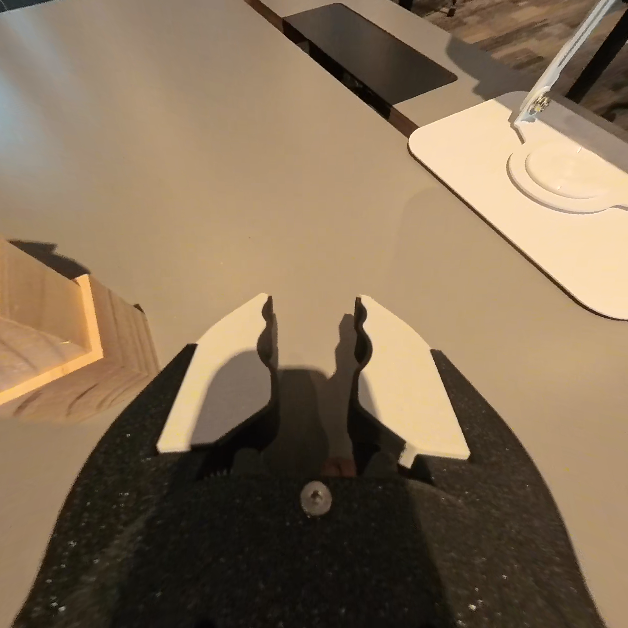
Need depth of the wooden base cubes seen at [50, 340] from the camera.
Depth: 10.2 cm.
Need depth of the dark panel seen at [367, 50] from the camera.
Depth: 32.6 cm.
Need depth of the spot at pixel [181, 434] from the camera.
Depth: 6.3 cm.
